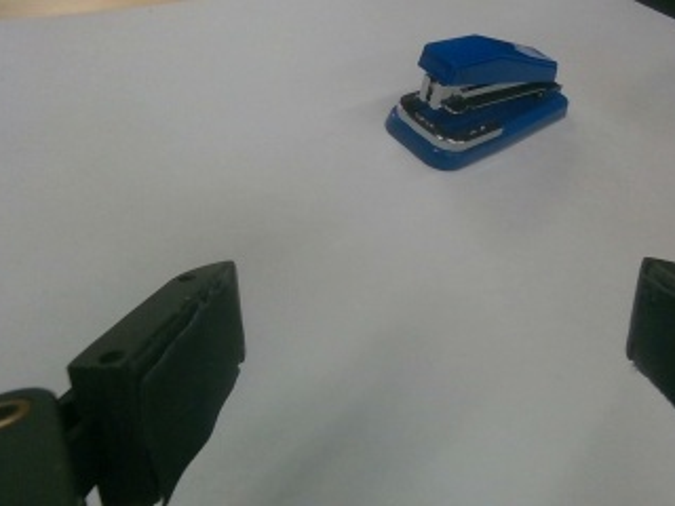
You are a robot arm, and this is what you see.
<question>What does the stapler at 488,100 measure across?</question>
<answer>6.8 cm</answer>
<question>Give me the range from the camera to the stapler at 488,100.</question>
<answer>26.8 cm</answer>
